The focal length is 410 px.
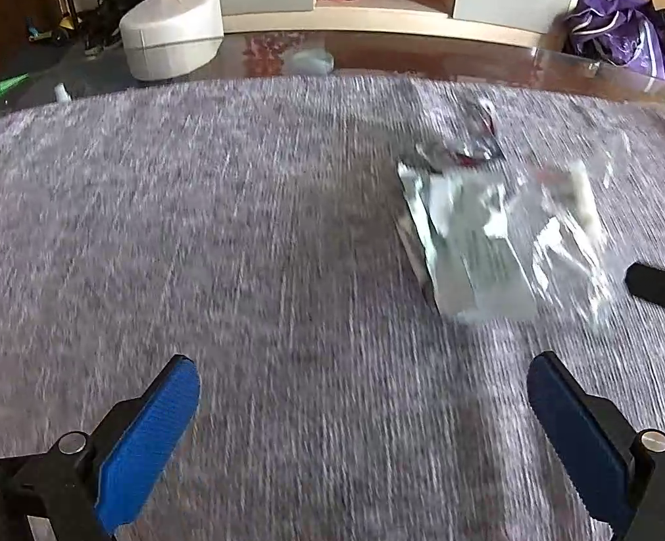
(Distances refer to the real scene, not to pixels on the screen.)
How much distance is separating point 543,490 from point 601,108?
0.38m

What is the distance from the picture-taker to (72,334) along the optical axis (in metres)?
0.20

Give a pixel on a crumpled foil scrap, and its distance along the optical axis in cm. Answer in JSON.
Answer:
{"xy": [464, 146], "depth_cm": 27.9}

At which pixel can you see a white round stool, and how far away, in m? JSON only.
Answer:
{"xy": [172, 31], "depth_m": 0.901}

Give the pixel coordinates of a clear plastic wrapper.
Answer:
(569, 228)

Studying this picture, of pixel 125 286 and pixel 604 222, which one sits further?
pixel 604 222

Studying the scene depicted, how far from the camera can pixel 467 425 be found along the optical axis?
171 mm

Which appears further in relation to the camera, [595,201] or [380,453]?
[595,201]

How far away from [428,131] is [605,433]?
27.0cm

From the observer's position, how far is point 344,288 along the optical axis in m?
0.22

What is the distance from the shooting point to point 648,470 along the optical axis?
53 mm

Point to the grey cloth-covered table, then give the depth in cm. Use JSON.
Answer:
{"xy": [168, 248], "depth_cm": 23.4}

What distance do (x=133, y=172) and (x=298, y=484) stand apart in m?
0.24

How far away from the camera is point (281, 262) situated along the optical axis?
0.23 metres

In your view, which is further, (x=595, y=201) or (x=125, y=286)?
(x=595, y=201)

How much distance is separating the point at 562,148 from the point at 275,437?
1.004 feet

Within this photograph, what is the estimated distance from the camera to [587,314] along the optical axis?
0.20 m

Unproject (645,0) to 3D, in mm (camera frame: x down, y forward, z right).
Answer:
(-1089, 993, 1259)

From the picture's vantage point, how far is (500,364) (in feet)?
0.62

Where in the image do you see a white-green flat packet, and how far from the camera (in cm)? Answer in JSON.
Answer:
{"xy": [467, 248], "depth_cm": 19.7}

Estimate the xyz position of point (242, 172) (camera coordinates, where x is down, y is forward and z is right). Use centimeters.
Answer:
(-6.7, 27.1, -6.3)

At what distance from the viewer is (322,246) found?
23.3 cm
